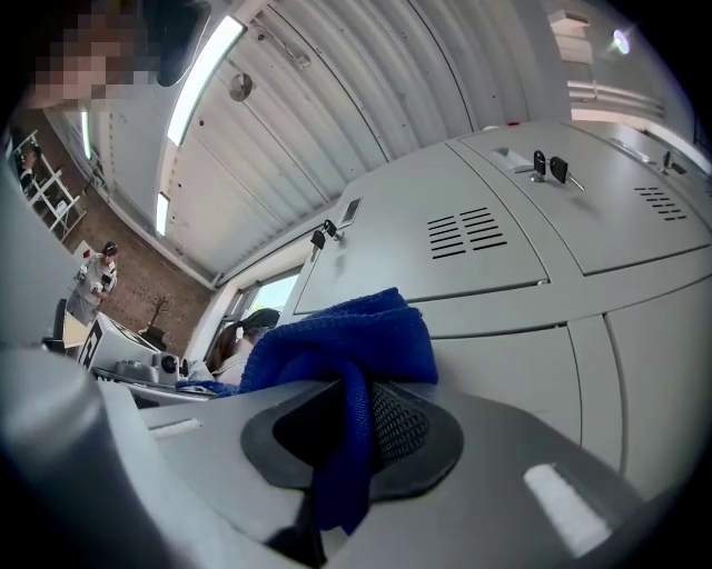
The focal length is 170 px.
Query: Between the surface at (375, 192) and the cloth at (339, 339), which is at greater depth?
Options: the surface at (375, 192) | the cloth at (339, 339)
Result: the surface at (375, 192)
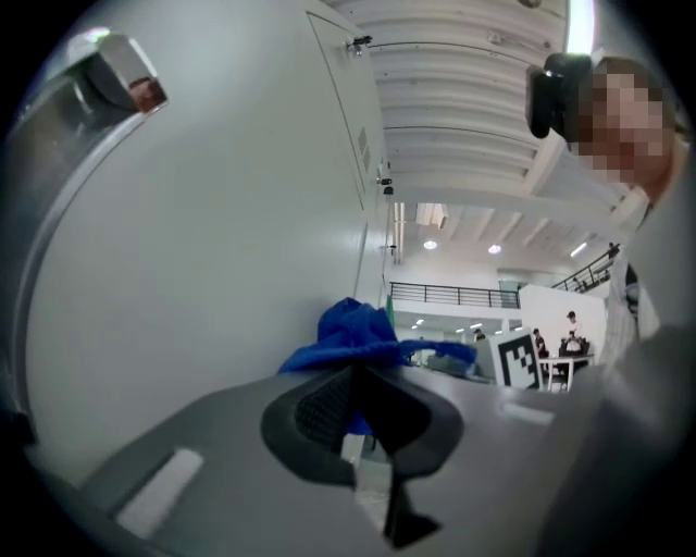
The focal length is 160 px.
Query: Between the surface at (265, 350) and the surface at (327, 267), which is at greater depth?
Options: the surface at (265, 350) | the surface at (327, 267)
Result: the surface at (327, 267)
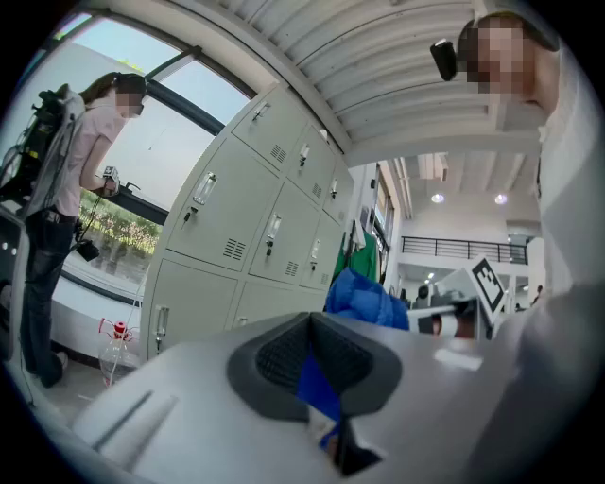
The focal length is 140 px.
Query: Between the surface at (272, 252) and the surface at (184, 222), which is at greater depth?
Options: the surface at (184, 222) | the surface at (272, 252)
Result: the surface at (272, 252)
